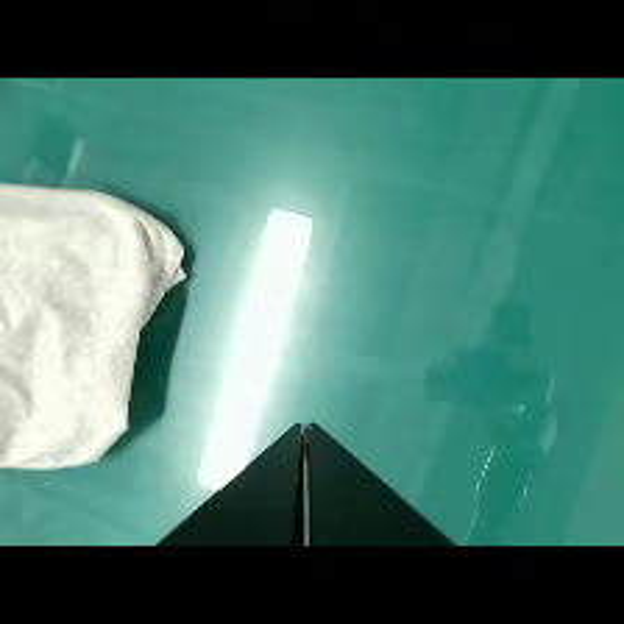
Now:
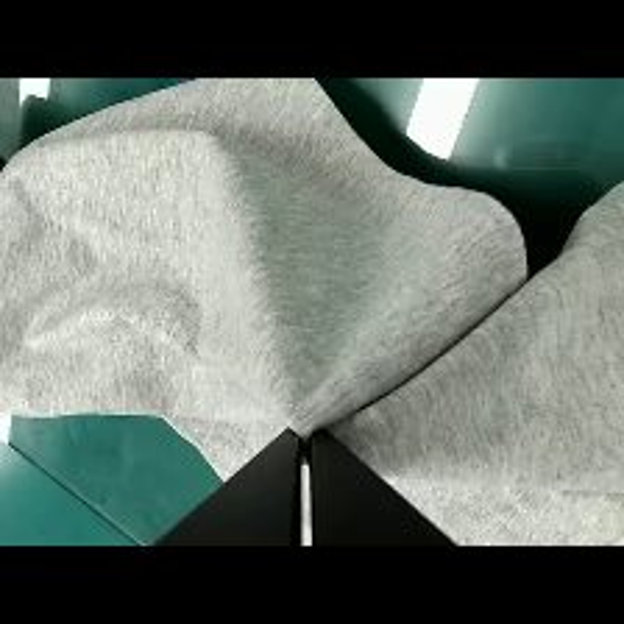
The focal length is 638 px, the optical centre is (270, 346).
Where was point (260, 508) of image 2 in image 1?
on the gripper
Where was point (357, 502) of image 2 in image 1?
on the gripper
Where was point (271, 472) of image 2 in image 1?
on the gripper
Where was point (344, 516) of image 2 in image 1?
on the gripper
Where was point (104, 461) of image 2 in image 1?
[18, 521]
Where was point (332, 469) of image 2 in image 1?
on the gripper
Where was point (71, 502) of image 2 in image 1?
out of view
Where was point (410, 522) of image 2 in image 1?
on the gripper
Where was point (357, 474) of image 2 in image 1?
on the gripper
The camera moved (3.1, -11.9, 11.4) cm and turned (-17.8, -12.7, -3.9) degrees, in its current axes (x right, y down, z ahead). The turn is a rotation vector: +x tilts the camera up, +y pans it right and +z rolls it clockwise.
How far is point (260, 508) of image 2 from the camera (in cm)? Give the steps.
Same point in image 1: it moves with the camera, so can't triangulate
Depth ≈ 11.7 cm
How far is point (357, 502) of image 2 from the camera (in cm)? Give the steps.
Same point in image 1: it moves with the camera, so can't triangulate
Depth ≈ 12.2 cm
